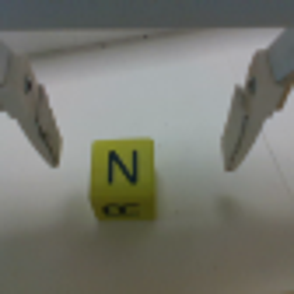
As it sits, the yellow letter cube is 3 centimeters tall.
